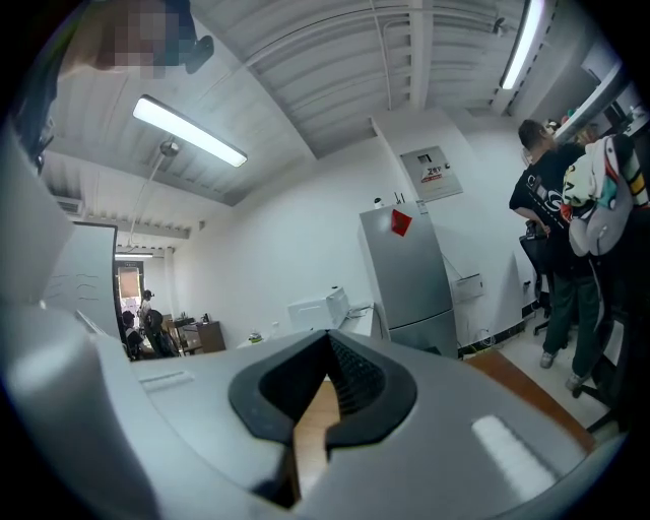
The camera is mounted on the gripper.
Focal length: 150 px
Question: Which has the larger depth value, the spot at pixel column 205, row 219 or the spot at pixel column 279, row 243?
Answer: spot at pixel column 205, row 219

Question: How far back from the lens is the spot at pixel column 210, row 147 (feet)? No need to be exact. Leave out the unit.
Answer: 4

Question: Could you figure out which of the spot at pixel column 448, row 168 and the spot at pixel column 392, row 124 is farther away?
Answer: spot at pixel column 392, row 124

Question: Where along the depth axis is the spot at pixel column 419, row 158, counting from the camera (feet)? No need to be exact. Leave out the unit.
Answer: 4

Question: So how far away from us is the spot at pixel column 348, row 125 in this picture (feet)? No need to be exact. Leave out the unit.
Answer: 5

